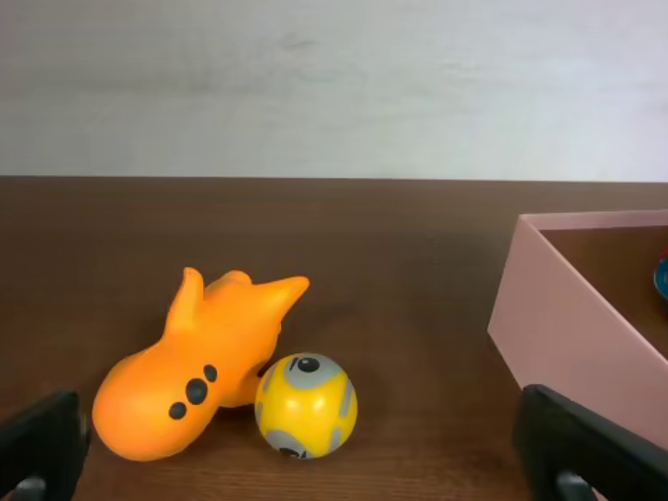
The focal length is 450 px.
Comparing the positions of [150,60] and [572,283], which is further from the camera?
[150,60]

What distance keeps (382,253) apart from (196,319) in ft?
0.743

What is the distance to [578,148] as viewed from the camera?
605mm

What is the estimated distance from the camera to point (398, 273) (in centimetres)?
42.8

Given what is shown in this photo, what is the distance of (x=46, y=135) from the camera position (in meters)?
0.582

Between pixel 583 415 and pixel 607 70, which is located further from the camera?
pixel 607 70

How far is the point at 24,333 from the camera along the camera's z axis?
33.9 centimetres

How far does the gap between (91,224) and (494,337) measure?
1.411ft

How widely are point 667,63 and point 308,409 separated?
59.6 centimetres

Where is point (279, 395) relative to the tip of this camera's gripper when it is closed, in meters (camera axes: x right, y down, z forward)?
(-0.022, 0.043, 0.142)

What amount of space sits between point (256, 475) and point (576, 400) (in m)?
0.181

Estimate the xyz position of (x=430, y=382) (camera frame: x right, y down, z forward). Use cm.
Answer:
(6.6, 9.1, 31.7)

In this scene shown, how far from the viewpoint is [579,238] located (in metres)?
0.314

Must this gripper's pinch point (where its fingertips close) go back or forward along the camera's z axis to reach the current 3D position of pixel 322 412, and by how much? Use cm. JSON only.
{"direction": "forward", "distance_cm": 14.1}

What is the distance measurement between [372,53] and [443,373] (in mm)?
387

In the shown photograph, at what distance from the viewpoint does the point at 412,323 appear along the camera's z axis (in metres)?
0.368

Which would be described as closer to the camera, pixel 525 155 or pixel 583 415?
pixel 583 415

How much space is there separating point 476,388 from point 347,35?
1.362 ft

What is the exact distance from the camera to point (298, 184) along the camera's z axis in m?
0.599

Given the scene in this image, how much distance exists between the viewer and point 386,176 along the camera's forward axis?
62.2 centimetres

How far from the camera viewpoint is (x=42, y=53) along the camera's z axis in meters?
0.530

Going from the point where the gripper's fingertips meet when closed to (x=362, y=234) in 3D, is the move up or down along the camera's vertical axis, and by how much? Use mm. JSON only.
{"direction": "up", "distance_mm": 51}

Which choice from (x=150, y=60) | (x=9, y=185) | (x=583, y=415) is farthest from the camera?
(x=9, y=185)

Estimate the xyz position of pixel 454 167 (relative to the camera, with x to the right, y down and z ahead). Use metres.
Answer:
(0.160, -0.111, 0.616)

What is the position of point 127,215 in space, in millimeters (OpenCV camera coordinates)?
(-242, -42, 513)

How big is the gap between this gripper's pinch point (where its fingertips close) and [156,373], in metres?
0.172

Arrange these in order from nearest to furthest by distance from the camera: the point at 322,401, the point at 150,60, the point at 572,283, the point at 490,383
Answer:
the point at 322,401
the point at 572,283
the point at 490,383
the point at 150,60
